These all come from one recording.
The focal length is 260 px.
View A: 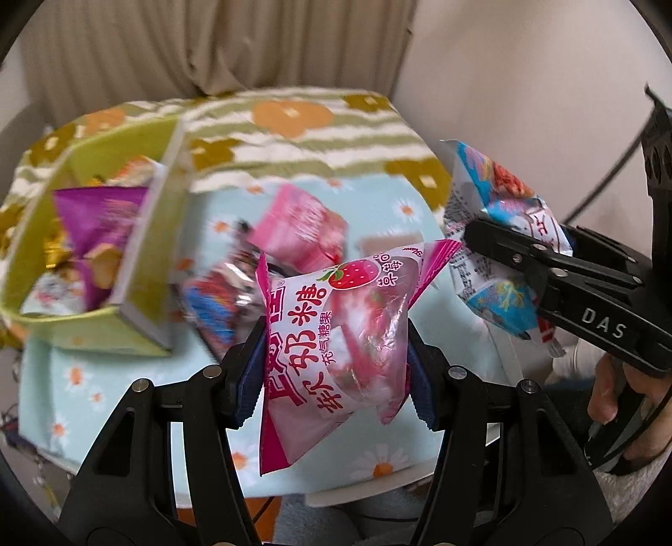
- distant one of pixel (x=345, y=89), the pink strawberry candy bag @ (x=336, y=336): Pixel (x=345, y=89).
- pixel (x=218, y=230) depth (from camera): 322 mm.
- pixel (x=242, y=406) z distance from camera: 69 mm.
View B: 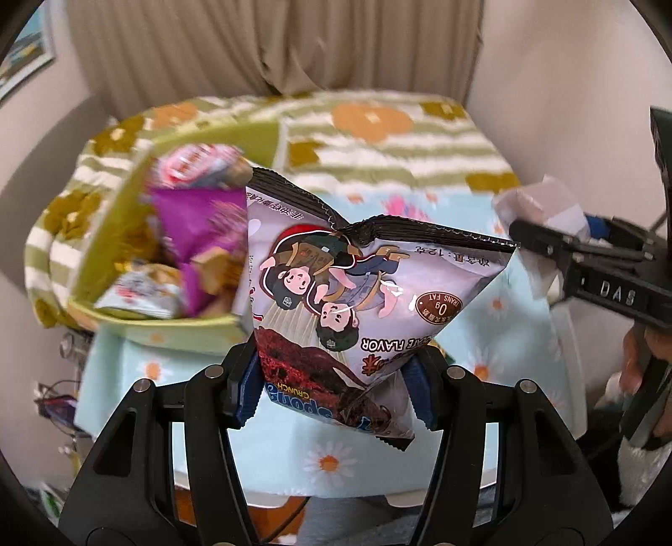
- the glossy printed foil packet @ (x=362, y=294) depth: 77 mm.
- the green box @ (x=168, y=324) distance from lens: 174 mm.
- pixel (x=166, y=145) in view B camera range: 318 mm.
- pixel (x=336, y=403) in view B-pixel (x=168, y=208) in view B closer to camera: Pixel (x=336, y=403) in view B.
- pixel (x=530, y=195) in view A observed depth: 124 mm.
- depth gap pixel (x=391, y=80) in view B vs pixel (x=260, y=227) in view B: 946 mm.
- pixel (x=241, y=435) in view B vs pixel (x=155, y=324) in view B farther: Pixel (x=241, y=435) in view B.
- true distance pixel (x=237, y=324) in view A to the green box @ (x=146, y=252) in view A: 109 mm.
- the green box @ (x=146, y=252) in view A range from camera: 191 mm.
